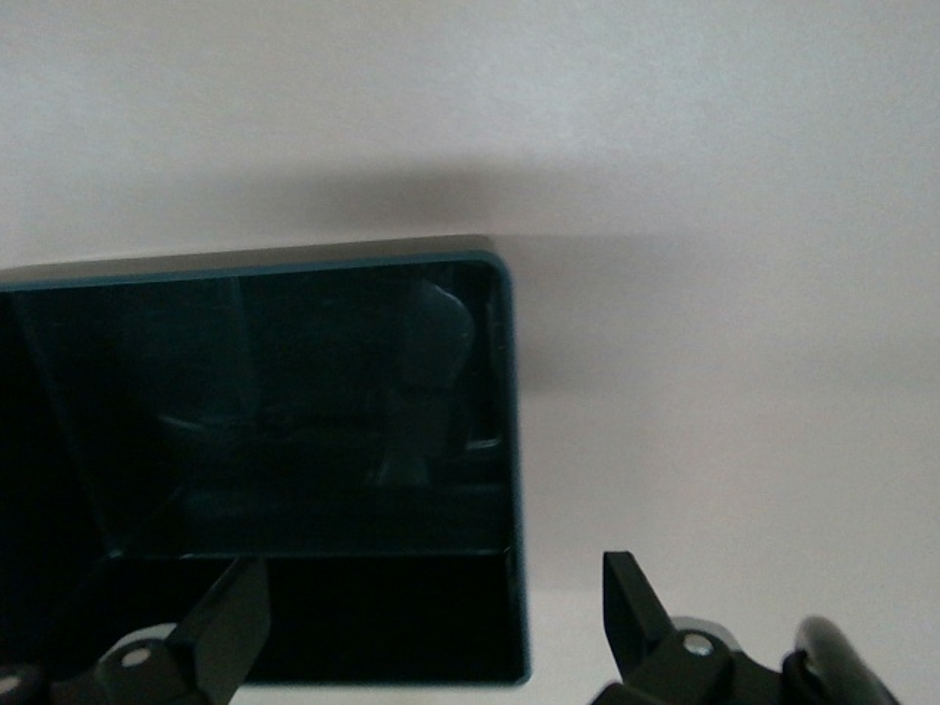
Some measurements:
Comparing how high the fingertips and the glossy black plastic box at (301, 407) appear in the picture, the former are lower.
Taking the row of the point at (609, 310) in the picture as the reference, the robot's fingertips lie below it.
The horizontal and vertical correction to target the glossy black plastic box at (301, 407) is 9.9 centimetres to the left and 0.2 centimetres up.
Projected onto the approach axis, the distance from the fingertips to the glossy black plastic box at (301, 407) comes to 20.7 centimetres.
